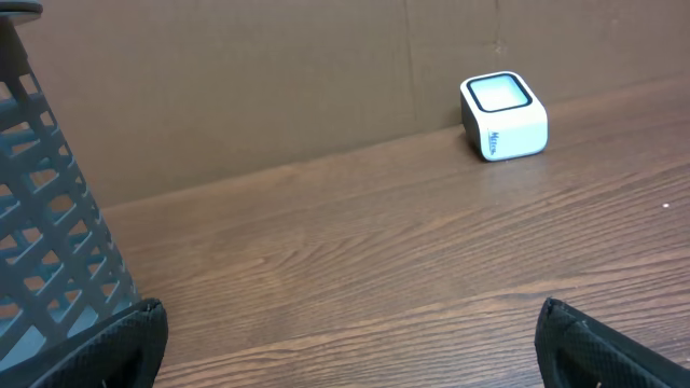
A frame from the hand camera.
The distance between the lens and pixel (322, 250) is 39.6 centimeters.
The 3D distance between pixel (569, 77) and pixel (659, 25) comes to 15.3 centimeters.
In the depth comparison of pixel (540, 142) and pixel (105, 208), the closer one is pixel (540, 142).
